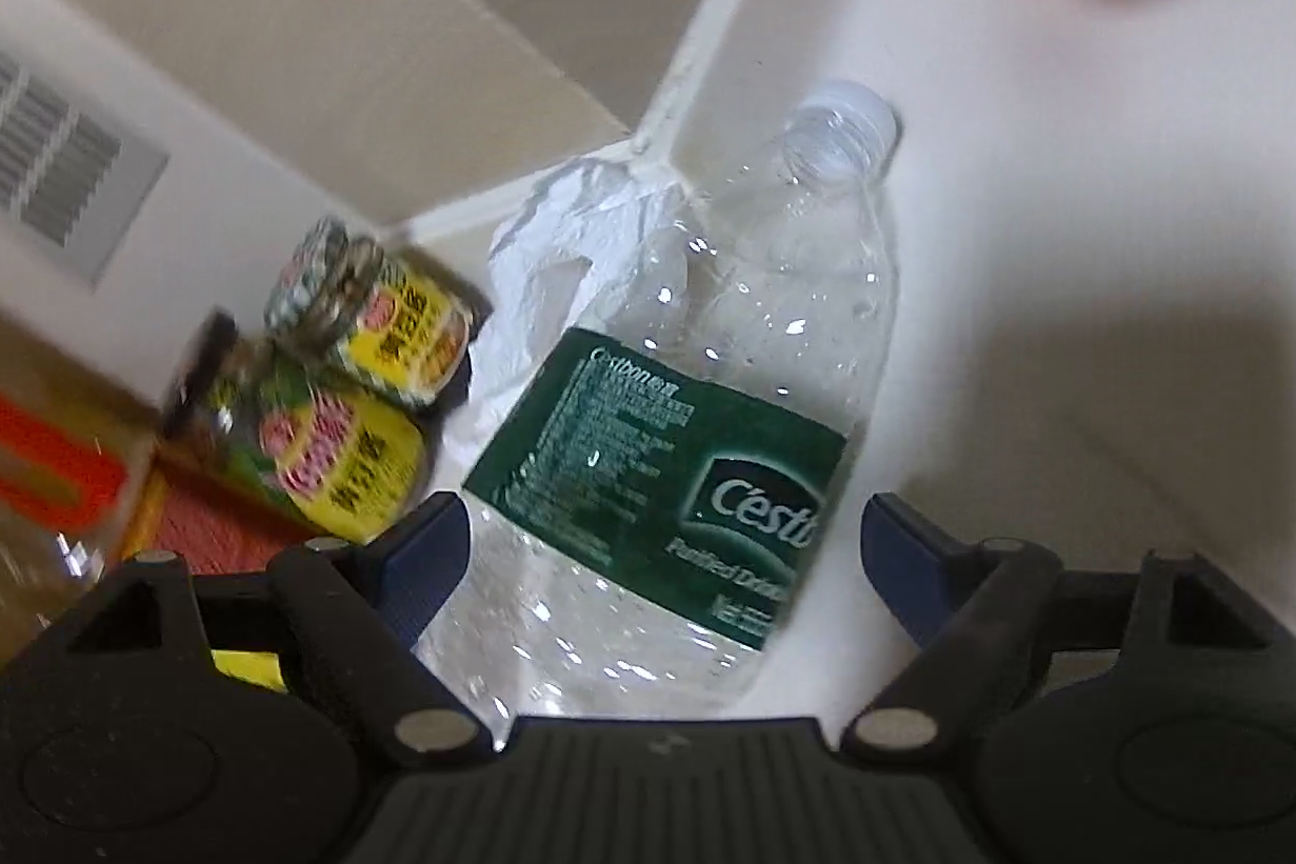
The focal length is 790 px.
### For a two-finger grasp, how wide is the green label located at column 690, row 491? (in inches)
2.0

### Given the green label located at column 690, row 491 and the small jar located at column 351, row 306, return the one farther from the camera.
small jar

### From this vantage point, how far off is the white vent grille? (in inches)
11.6

